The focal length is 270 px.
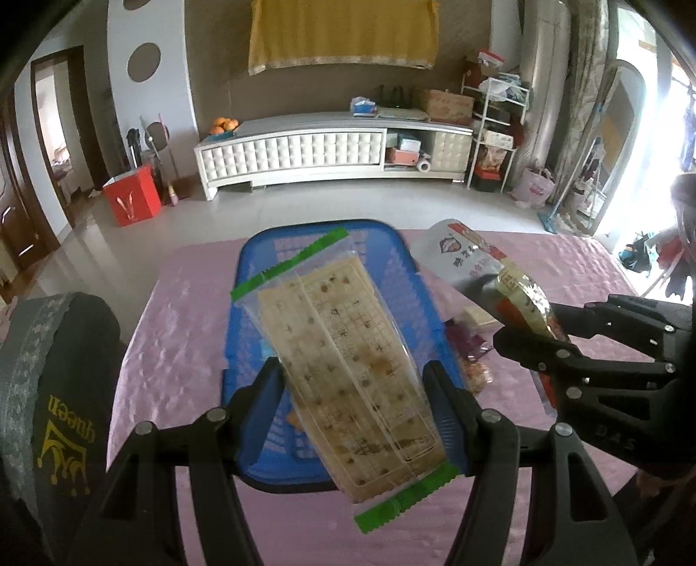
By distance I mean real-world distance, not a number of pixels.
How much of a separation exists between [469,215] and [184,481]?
1.624 m

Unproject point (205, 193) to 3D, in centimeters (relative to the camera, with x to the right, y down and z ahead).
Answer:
(-93.4, -62.3, 144.2)

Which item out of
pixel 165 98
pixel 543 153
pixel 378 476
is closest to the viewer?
pixel 378 476

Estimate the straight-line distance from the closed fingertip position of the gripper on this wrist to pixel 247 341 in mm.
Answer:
131

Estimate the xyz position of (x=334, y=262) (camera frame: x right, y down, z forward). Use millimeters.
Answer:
(-8, -13, 125)

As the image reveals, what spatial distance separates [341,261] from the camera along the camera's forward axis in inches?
4.94

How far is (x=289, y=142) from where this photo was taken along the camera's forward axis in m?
1.308

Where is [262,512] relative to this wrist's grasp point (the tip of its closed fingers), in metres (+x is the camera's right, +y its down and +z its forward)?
(-0.092, 0.195, 0.063)

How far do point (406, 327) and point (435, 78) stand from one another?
186.6 centimetres

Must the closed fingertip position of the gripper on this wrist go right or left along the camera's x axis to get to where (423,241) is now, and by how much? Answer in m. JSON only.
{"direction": "right", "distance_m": 0.041}

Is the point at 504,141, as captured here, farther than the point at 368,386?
Yes

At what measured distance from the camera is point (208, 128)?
1408 millimetres

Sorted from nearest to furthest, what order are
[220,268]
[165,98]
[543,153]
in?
[220,268], [165,98], [543,153]

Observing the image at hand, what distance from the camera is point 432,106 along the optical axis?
1.265m

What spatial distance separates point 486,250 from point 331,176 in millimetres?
1541

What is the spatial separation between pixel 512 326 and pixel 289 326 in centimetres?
11.7

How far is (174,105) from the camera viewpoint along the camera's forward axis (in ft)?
3.797

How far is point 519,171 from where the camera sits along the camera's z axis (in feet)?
4.828

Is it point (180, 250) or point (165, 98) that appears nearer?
point (180, 250)

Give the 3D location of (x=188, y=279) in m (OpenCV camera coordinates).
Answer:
(-0.291, -0.021, 0.411)

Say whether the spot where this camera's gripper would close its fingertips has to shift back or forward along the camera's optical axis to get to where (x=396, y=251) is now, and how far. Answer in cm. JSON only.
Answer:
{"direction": "forward", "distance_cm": 15.5}

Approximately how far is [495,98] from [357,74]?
0.873 metres

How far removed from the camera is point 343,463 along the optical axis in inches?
3.66

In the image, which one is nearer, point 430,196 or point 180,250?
point 180,250

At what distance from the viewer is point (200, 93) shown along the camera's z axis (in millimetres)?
1194

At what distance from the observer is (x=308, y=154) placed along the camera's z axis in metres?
1.385

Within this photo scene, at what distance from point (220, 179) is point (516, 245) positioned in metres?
1.585
